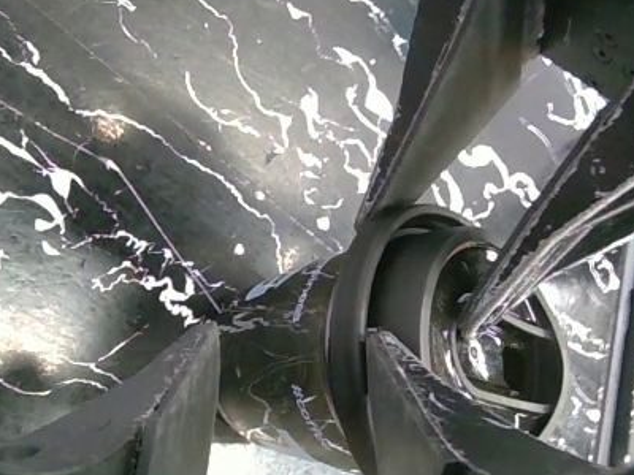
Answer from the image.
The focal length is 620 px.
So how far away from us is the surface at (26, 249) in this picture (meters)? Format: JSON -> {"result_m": 0.201}
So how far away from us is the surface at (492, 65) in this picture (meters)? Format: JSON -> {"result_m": 0.167}
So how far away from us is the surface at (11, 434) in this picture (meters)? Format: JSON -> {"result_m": 0.187}
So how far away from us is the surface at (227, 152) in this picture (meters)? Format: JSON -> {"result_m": 0.260}
